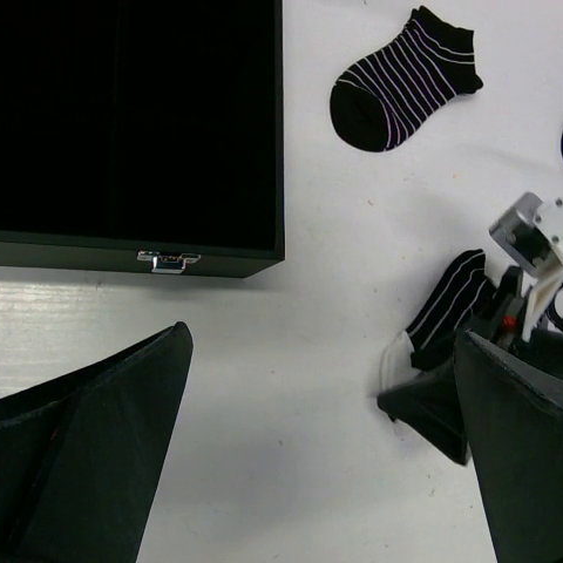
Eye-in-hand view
Input: How much space is there between your fingertips and the latch near (x=168, y=262)?
Output: Roughly 12.8 centimeters.
